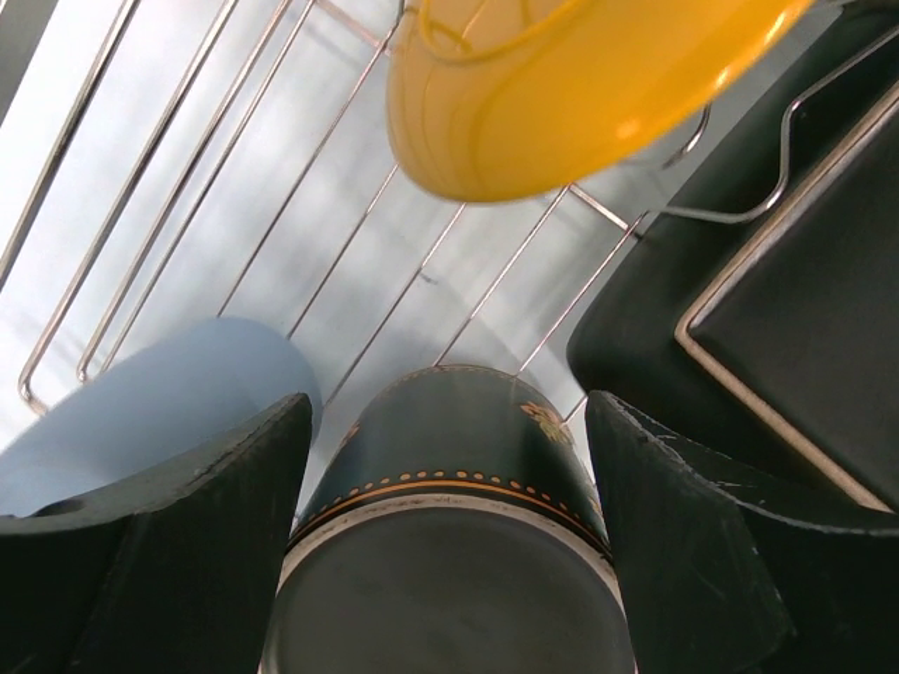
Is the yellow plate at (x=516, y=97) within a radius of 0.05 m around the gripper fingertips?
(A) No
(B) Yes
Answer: A
